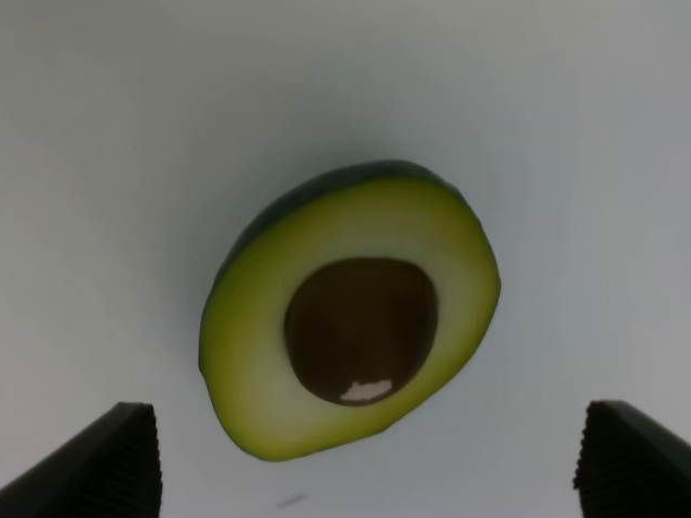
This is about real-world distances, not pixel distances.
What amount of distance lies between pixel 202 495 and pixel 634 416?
16.2 cm

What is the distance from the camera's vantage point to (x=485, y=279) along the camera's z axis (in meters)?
0.15

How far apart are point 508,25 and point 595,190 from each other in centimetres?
4.9

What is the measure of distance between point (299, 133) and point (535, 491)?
13.7cm

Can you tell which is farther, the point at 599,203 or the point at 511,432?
the point at 511,432

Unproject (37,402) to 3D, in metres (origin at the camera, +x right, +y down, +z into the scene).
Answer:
(-0.097, 0.045, 0.213)

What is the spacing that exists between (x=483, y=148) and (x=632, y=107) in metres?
0.04

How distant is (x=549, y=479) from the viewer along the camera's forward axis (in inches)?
8.47

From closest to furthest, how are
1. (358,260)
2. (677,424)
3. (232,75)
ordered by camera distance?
(358,260) → (232,75) → (677,424)

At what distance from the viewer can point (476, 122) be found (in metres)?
0.17

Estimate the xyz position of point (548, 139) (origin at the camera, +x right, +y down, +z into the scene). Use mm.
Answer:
(53, -31, 175)

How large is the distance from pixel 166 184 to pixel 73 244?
0.03 m

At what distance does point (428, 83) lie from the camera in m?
0.17

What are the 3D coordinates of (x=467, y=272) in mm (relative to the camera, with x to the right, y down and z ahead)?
(28, 3, 151)

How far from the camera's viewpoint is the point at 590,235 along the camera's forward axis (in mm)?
184

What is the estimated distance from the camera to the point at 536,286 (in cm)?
19.0

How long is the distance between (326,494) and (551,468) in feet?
0.24

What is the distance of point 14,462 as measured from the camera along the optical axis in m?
0.22

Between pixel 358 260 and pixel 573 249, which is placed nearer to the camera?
pixel 358 260

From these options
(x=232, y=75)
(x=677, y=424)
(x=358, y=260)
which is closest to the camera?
(x=358, y=260)

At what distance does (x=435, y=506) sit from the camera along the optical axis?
0.22m

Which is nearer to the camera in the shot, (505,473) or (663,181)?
(663,181)

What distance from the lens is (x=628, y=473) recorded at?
0.10m
